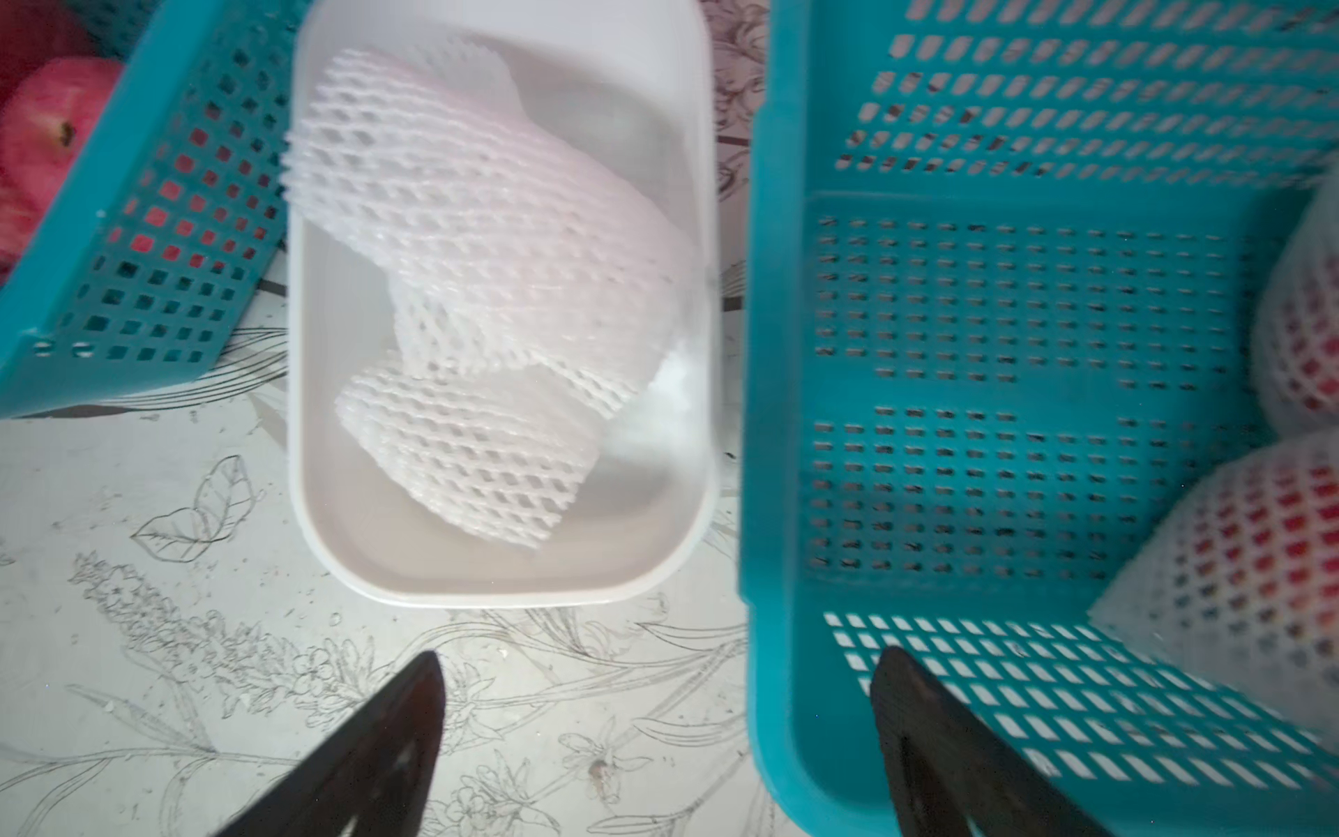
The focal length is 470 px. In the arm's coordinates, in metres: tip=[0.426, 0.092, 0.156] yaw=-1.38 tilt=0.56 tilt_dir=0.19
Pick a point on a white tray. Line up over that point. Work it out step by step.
White tray: at (508, 590)
Going straight down, the gripper lands at: (661, 582)
Offset right in the picture ≈ -0.057 m
Offset up in the picture ≈ -0.003 m
Picture right, in the arm's axes = (cos(yaw), sin(yaw)) = (cos(-1.38), sin(-1.38)) = (0.190, -0.982)
Picture up, in the arm's axes = (-sin(yaw), cos(yaw)) = (0.982, 0.190)
Move = offset right · picture right + offset up · picture up = -0.057 · (0.190, -0.982) + (-0.003) · (0.982, 0.190) = (-0.014, 0.055) m
Target = tip + move = (0.426, 0.092) + (-0.014, 0.055) = (0.412, 0.147) m
Distance to move = √((-0.014)² + 0.055²) = 0.057 m
Already lined up (within 0.02 m)? 0.057 ≥ 0.02, so no
